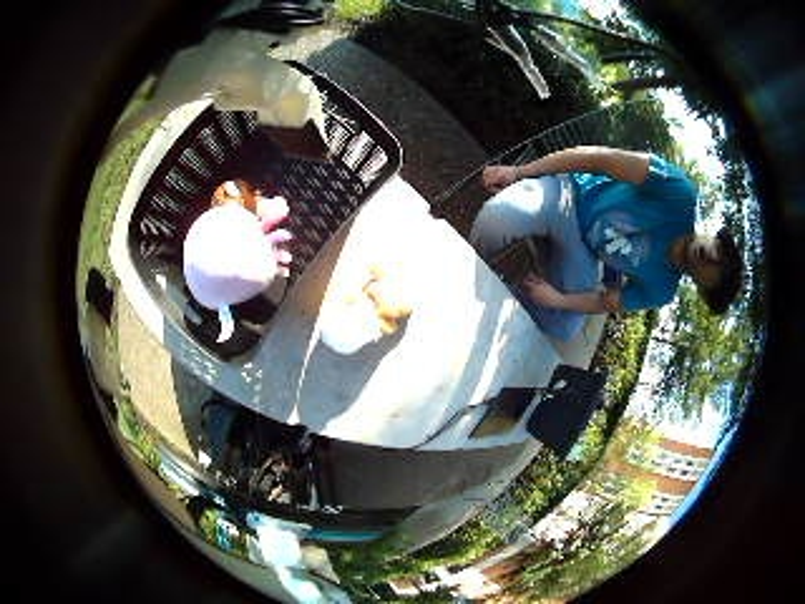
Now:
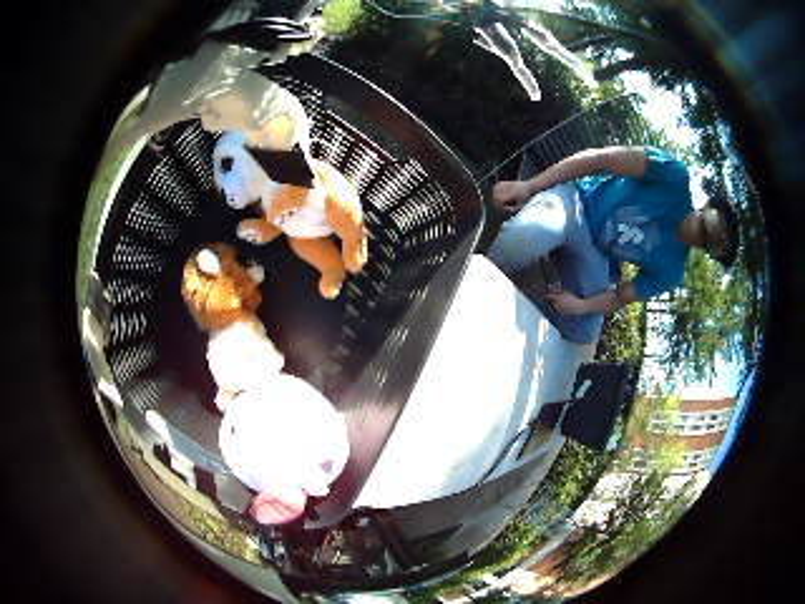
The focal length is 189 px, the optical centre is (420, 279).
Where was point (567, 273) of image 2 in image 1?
[553, 267]
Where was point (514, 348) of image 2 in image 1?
[468, 312]
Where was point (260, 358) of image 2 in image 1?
[247, 245]
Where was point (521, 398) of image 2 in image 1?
[475, 368]
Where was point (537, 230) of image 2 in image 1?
[508, 209]
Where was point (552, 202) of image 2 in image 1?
[532, 186]
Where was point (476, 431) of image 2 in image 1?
[418, 381]
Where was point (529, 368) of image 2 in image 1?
[487, 340]
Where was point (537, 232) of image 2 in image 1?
[508, 211]
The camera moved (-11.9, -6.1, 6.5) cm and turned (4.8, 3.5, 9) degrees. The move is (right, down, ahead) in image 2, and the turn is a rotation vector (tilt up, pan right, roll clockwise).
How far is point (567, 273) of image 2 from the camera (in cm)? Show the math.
In image 1: (553, 267)
Lens distortion: too large to triangulate
Depth ≈ 67.3 cm
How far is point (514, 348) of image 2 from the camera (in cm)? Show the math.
In image 1: (468, 312)
Lens distortion: too large to triangulate
Depth ≈ 42.3 cm
